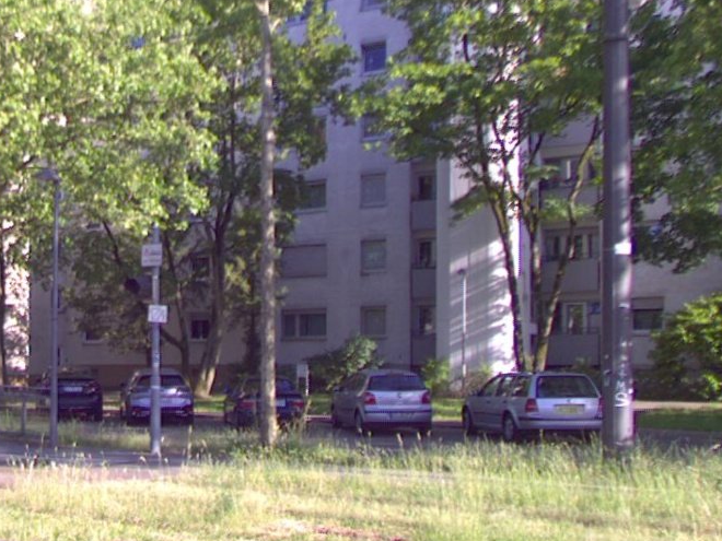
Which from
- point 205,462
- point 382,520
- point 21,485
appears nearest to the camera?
point 382,520

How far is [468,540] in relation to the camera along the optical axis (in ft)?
27.6

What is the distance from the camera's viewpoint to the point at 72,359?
53.5 meters

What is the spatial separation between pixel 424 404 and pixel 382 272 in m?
23.1

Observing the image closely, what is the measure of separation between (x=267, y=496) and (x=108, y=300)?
35.5m

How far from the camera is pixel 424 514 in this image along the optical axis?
1061 cm

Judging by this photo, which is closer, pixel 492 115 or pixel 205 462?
pixel 205 462

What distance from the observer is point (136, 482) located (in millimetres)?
12702

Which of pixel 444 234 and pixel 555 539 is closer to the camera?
pixel 555 539

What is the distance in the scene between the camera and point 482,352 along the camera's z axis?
41.8m

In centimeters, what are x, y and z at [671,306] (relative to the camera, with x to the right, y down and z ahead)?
(1081, 138, 4380)

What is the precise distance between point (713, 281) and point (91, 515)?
121 feet

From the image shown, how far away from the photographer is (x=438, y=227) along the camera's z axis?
142ft

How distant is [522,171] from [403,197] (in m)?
12.4

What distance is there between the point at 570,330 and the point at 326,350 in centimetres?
988

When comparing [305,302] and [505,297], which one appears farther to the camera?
[305,302]

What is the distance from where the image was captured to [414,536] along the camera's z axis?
918cm

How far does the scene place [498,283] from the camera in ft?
138

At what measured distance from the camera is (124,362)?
5234 cm

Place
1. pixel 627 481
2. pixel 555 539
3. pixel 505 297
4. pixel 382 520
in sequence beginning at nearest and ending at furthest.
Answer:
pixel 555 539
pixel 382 520
pixel 627 481
pixel 505 297

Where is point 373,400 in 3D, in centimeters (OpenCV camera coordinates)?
(24, 278, 2478)

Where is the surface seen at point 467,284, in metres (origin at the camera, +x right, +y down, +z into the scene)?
(3.68, 0.53, 42.24)

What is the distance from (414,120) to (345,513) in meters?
24.3
